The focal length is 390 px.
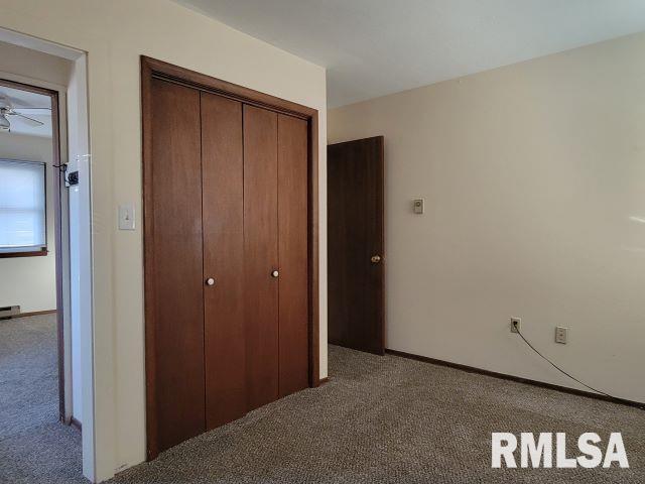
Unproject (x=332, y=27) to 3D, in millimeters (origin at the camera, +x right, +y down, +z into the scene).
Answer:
(57, -1269, 2338)

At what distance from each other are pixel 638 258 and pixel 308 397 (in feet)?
7.61

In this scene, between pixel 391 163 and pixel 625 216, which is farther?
pixel 391 163

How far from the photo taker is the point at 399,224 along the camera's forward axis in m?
3.59

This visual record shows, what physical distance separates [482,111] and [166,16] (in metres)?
2.31

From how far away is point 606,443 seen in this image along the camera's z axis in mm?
2127

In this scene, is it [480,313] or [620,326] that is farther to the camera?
[480,313]

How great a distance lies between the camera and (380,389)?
2838 millimetres

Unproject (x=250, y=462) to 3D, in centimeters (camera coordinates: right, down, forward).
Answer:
(-36, 109, 195)

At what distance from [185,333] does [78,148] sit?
1.06 metres

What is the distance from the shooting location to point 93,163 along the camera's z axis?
1.75 meters

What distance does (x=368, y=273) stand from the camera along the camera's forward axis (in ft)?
12.1

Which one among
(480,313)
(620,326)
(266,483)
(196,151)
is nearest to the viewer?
(266,483)

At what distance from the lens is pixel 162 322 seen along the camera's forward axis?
2.05 metres

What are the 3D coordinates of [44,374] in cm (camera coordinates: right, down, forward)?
(-222, 106, 315)

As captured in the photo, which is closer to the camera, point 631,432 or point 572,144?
point 631,432

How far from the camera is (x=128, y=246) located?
73.8 inches

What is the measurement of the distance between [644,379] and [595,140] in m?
1.57

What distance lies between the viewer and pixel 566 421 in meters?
2.35

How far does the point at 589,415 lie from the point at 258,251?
2.29 m

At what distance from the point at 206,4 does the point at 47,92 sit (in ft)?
3.56

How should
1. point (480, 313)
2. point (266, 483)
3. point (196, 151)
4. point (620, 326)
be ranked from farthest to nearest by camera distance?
point (480, 313)
point (620, 326)
point (196, 151)
point (266, 483)

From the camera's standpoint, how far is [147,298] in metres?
1.93
